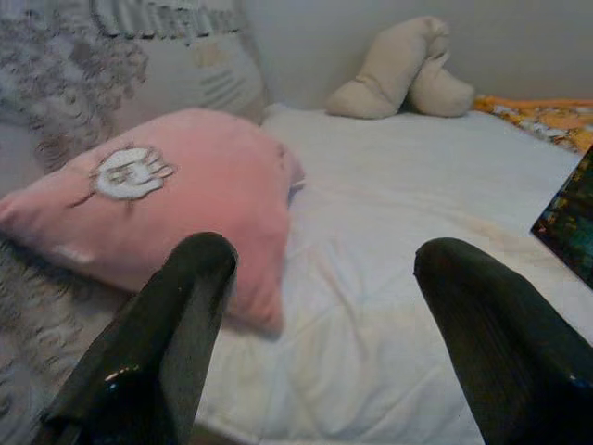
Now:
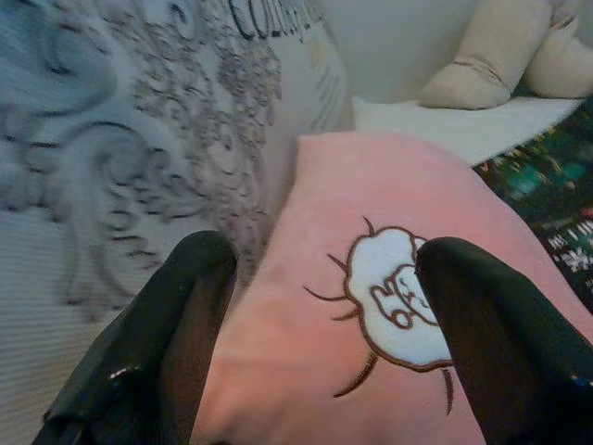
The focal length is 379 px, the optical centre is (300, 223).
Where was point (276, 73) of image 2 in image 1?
[141, 64]
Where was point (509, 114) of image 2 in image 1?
[387, 124]
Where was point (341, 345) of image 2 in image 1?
[83, 186]
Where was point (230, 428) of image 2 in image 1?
[14, 213]
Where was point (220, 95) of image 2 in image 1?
[70, 69]
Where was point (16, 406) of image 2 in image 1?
out of view
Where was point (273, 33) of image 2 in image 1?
[143, 36]
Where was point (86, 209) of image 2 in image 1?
out of view
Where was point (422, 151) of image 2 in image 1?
[217, 120]
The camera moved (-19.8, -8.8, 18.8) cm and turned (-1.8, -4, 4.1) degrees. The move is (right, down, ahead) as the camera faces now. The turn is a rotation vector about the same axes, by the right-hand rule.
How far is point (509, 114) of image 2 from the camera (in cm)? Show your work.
In image 1: (387, 124)
Lens distortion: small
With the camera's turn undone = (387, 124) rotated by (1.8, 4, -4.1) degrees = (408, 102)
Disparity in x = 408 - 509 = -101 px
Pixels from centre = 408 - 300 = 108 px
Depth = (focal length * move right - pixels from centre * move ahead) / disparity = (379 * (-19.8) - 108 * 18.8) / (-101) = (-7504.2 - 2030.4) / (-101) = -9534.6 / (-101) = 94.4 cm
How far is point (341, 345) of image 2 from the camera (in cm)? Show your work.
In image 1: (83, 186)
Lens distortion: small
With the camera's turn undone = (83, 186) rotated by (1.8, 4, -4.1) degrees = (114, 190)
Disparity in x = 114 - 341 = -227 px
Pixels from centre = 114 - 300 = -186 px
Depth = (focal length * move right - pixels from centre * move ahead) / disparity = (379 * (-19.8) - (-186) * 18.8) / (-227) = (-7504.2 - (-3496.8)) / (-227) = -4007.4 / (-227) = 17.7 cm
